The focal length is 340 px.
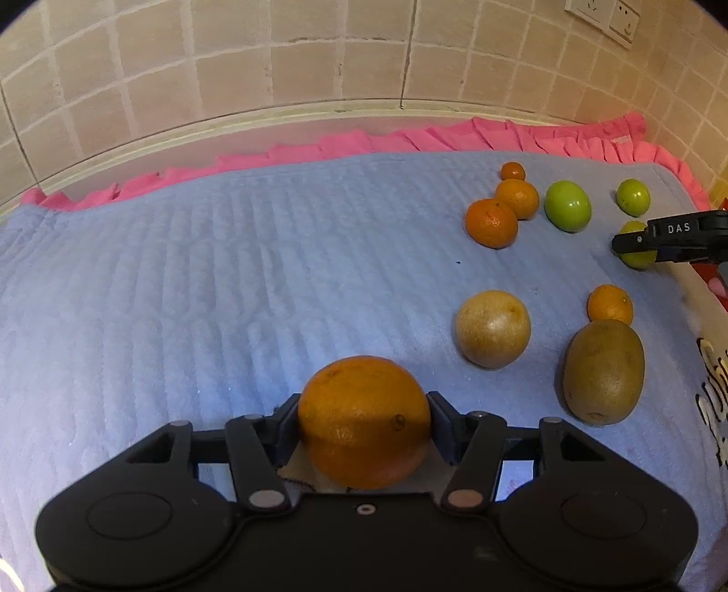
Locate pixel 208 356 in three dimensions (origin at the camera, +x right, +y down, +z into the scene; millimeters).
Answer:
(-87, 23, 171)

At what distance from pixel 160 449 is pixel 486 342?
154 millimetres

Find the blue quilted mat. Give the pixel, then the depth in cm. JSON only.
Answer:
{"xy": [228, 283], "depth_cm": 20.0}

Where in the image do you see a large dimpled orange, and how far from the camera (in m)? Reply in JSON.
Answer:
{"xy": [364, 421], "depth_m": 0.111}

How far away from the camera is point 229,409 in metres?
0.157

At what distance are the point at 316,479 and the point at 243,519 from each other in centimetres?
10.0

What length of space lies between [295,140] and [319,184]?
0.102m

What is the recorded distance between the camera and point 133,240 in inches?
8.13

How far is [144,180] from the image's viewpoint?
24.6cm

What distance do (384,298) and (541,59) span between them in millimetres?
406

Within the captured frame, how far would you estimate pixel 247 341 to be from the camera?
0.591 ft

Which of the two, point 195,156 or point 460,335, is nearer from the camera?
point 460,335

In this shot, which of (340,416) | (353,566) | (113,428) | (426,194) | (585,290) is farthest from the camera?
(426,194)

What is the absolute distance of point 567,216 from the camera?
0.259 metres

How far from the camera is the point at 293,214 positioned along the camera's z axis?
24.4 centimetres

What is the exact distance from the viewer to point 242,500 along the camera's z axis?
56 mm

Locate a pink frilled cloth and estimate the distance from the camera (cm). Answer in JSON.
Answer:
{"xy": [341, 141], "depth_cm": 30.3}

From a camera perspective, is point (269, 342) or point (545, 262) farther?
point (545, 262)

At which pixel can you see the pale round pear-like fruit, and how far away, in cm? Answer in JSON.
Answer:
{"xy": [492, 329], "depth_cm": 16.7}

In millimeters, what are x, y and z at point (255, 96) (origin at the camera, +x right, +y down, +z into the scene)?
(-114, -223, 281)

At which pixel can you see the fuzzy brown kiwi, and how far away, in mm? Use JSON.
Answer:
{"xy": [603, 371], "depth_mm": 151}

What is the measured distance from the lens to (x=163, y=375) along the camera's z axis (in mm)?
161
